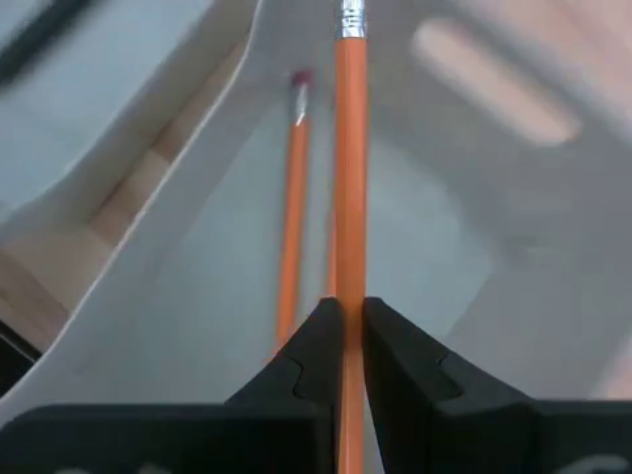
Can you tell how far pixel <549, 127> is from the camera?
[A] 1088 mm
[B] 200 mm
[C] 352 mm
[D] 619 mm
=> B
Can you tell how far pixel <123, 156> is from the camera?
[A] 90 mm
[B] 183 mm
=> B
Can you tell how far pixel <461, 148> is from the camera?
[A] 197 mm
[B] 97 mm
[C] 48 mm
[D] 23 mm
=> A
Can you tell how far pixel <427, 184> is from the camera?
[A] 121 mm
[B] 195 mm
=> B
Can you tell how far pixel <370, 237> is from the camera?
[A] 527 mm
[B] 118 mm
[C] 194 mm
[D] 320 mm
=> C
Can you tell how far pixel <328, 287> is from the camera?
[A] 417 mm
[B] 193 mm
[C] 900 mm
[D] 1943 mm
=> B
